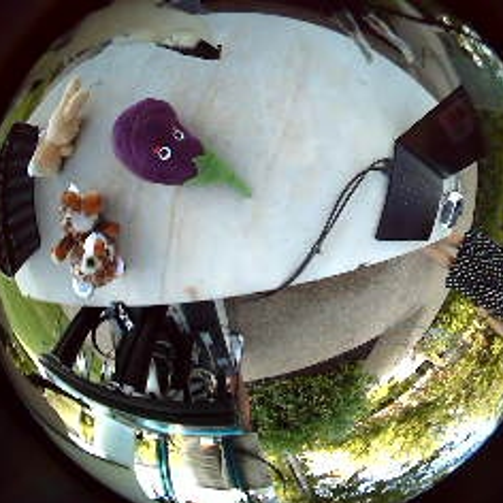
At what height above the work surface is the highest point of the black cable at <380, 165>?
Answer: 0.022 metres
